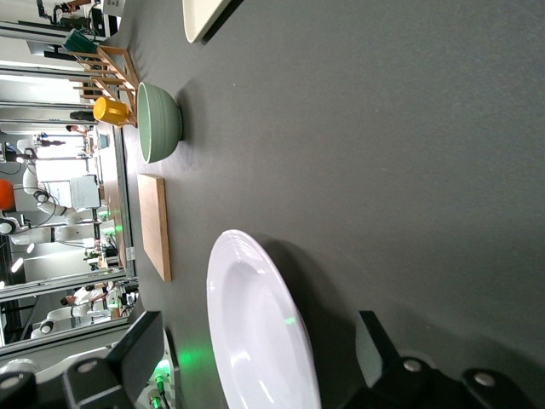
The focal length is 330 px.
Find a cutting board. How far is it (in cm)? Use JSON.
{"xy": [150, 185], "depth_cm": 80.0}
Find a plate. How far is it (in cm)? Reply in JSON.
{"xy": [260, 338], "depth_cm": 33.3}
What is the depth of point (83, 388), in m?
0.097
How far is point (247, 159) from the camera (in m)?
0.342
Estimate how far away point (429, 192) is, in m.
0.163
